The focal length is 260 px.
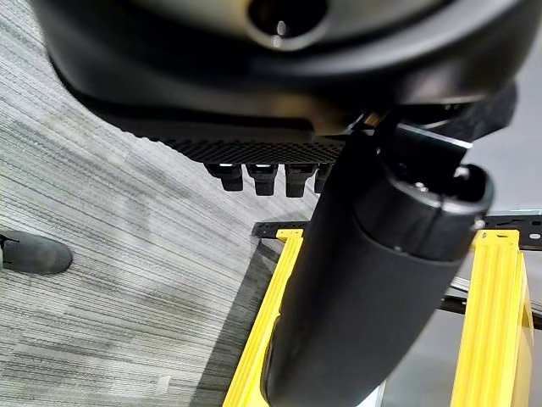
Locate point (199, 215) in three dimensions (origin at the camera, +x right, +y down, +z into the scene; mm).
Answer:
(-205, -3, 642)

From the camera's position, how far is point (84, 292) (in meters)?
0.50

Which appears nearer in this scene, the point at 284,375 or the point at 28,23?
the point at 284,375

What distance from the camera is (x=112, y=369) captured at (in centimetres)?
53.1

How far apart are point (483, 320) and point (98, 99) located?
0.43m

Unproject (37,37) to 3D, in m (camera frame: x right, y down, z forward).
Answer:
(-0.438, -0.325, 0.445)

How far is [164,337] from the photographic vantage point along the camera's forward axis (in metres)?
0.60

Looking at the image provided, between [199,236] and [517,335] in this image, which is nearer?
[517,335]

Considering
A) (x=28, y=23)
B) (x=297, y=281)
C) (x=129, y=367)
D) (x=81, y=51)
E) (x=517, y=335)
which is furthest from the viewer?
(x=129, y=367)

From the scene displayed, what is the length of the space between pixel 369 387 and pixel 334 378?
1.2 centimetres

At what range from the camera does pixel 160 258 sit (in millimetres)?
585

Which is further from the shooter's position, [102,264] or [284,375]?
[102,264]

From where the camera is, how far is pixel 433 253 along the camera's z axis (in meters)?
0.05

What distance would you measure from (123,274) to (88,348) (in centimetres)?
14.9

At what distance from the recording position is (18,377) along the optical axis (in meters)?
0.44

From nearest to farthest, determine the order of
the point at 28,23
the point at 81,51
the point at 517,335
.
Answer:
the point at 81,51 < the point at 517,335 < the point at 28,23

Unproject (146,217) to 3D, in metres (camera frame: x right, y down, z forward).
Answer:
(-0.297, 0.000, 0.564)

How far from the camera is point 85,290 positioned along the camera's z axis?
0.50 m

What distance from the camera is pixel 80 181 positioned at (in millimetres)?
491

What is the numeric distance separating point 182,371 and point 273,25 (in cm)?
75.0

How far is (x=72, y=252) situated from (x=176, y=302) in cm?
23.6

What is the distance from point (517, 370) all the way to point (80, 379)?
72.6 centimetres

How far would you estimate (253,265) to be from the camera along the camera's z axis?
752 millimetres
